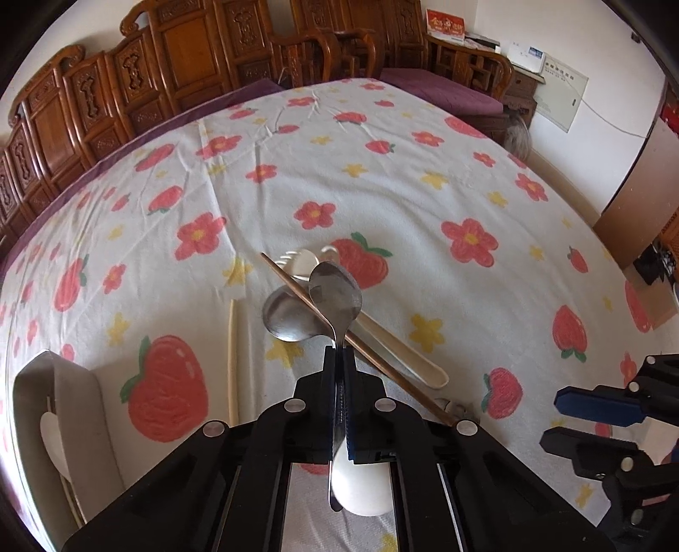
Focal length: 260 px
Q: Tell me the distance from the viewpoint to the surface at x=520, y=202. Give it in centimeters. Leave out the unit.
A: 23.6
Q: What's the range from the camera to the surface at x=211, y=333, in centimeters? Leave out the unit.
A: 16.5
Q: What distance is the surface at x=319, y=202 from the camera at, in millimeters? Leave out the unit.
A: 228
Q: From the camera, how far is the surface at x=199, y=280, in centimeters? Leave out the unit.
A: 18.8
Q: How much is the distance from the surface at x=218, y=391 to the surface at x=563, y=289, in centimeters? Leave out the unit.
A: 29.7
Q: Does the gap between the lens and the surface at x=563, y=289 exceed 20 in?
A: No.
